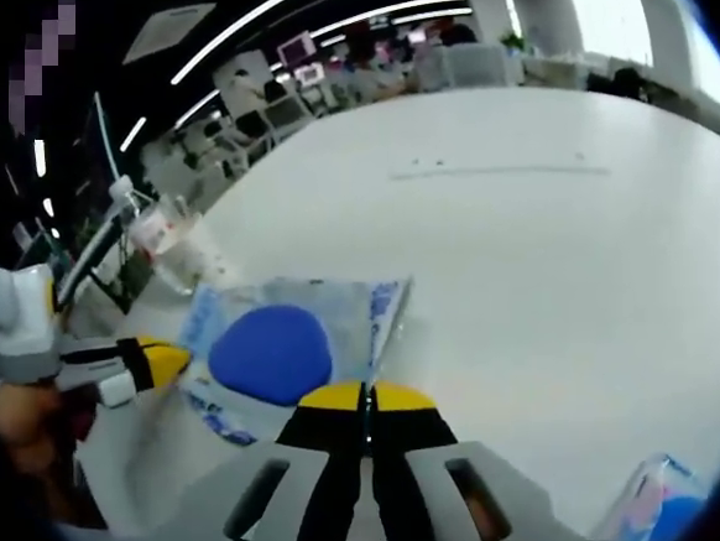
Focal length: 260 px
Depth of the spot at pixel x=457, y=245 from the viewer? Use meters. 0.204 m
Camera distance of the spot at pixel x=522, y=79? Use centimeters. 264.7 cm
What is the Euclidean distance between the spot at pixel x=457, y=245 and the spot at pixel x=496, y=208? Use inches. 2.5 in
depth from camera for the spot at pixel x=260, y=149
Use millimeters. 2363 mm
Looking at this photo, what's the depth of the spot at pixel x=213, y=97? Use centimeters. 336.5 cm
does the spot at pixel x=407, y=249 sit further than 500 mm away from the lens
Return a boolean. false
